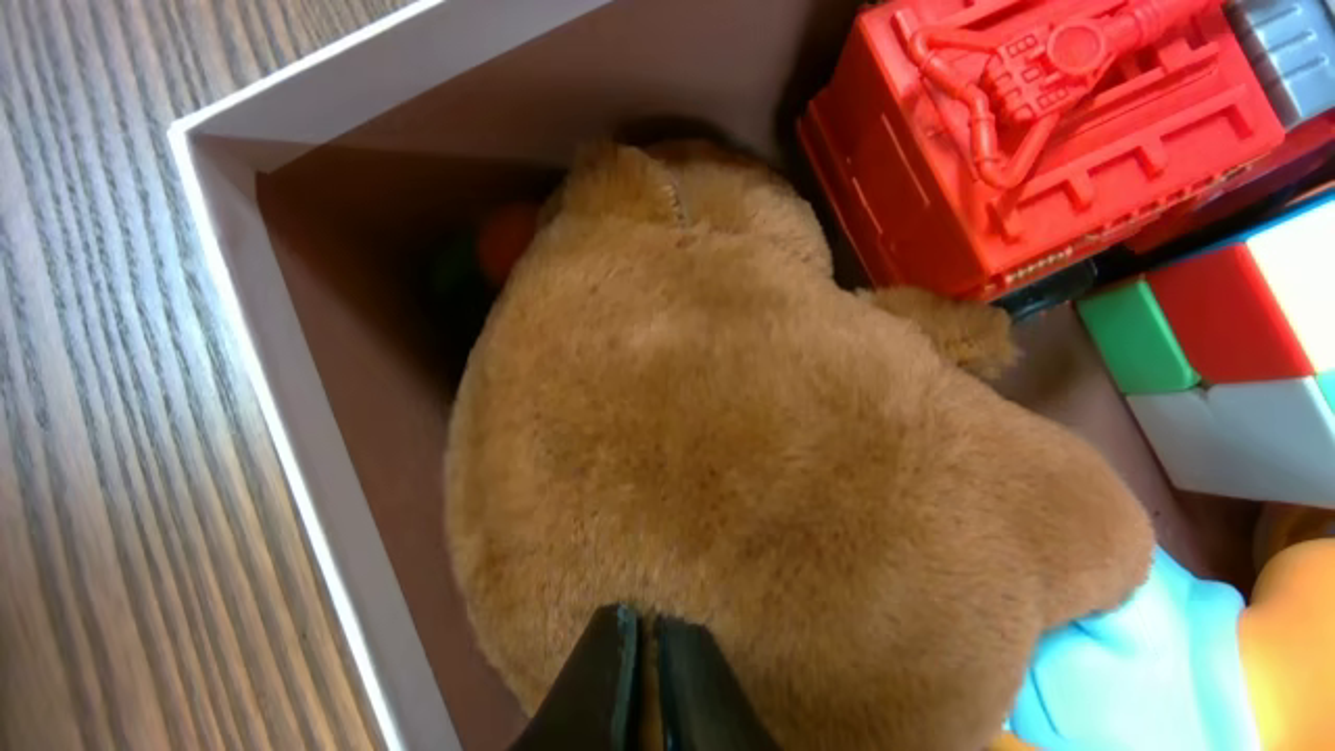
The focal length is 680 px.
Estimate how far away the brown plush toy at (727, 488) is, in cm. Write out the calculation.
Physical size ≈ 7.9 cm
Edge pixels: (480, 336), (1024, 671)
Apparent size = √((1024 - 480)² + (671 - 336)²) = 639 px
Distance from the camera = focal length · physical size / apparent size = 680 · 7.9 / 639 = 8.4 cm
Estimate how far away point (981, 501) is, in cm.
7.9
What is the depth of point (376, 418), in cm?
9.7
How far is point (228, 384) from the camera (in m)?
0.170
